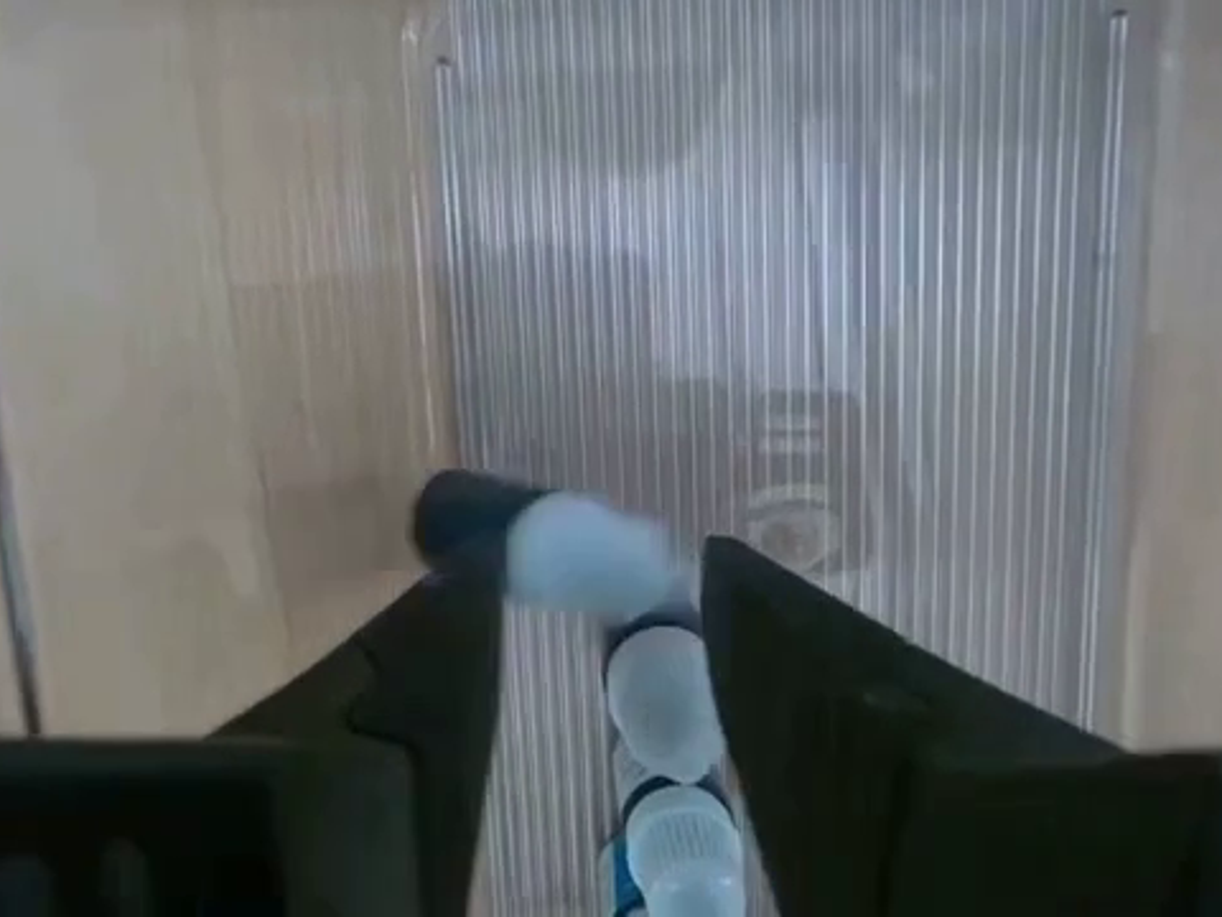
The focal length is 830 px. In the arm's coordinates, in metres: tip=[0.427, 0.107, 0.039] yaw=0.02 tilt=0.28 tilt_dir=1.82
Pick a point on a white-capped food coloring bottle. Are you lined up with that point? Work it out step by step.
White-capped food coloring bottle: at (553, 546)
Where the gripper would land: (600, 562)
Offset right in the picture ≈ -0.007 m
Offset up in the picture ≈ 0.003 m
Picture right, in the arm's axes = (cos(yaw), sin(yaw)) = (cos(0.02), sin(0.02)) = (1.000, 0.020)
Picture up, in the arm's axes = (-sin(yaw), cos(yaw)) = (-0.020, 1.000)
Move = offset right · picture right + offset up · picture up = -0.007 · (1.000, 0.020) + 0.003 · (-0.020, 1.000) = (-0.007, 0.003) m
Goal = tip + move = (0.427, 0.107) + (-0.007, 0.003) = (0.420, 0.110) m
Distance to move = √((-0.007)² + 0.003²) = 0.008 m
Lined up (within 0.02 m)? 0.008 < 0.02, so yes
